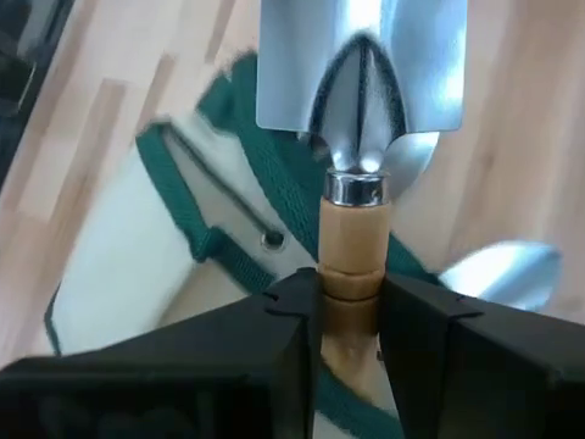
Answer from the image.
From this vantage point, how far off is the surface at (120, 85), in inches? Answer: 12 inches or so.
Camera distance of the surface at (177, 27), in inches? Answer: Somewhere near 11 inches.
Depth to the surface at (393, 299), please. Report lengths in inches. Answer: 3 inches or so.
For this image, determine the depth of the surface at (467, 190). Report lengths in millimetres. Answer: The surface at (467, 190) sits about 212 millimetres away.
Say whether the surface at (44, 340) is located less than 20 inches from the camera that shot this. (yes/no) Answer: yes
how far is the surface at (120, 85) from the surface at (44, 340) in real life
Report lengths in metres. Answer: approx 0.18 metres
